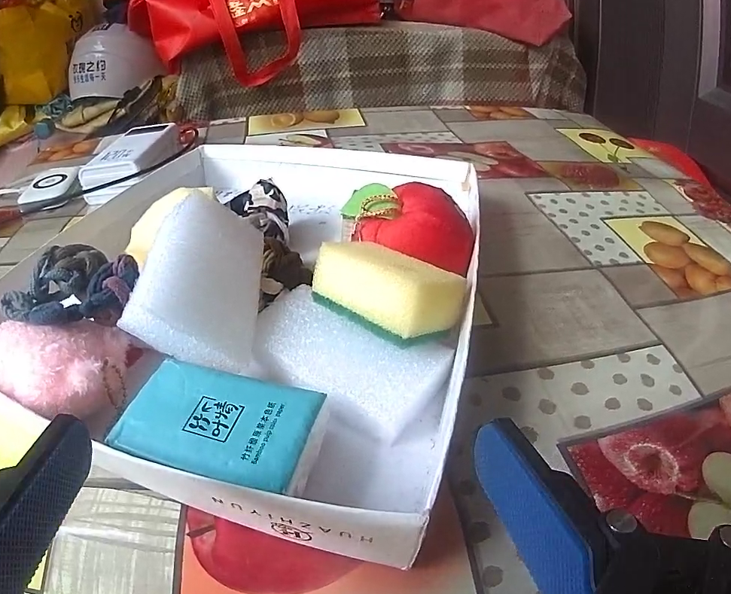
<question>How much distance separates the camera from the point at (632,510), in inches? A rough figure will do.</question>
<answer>6 inches</answer>
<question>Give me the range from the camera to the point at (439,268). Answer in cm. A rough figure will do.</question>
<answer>21 centimetres</answer>
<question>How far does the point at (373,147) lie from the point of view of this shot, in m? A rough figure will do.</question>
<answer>0.50 metres</answer>
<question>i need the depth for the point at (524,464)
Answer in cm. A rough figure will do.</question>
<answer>9 centimetres</answer>
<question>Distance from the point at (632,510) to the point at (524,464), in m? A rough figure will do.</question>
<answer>0.11 metres</answer>
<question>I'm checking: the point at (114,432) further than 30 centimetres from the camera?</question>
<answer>no</answer>
